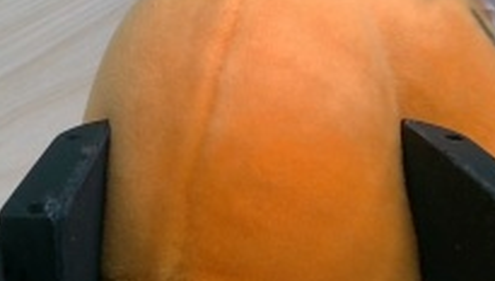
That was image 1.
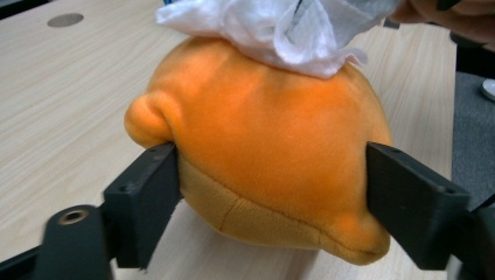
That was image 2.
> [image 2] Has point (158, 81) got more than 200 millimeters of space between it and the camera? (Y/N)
N.
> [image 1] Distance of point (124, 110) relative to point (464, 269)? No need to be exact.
59 millimeters.
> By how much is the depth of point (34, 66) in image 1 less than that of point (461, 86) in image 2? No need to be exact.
1053 millimeters.
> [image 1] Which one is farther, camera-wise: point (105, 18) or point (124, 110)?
Point (105, 18).
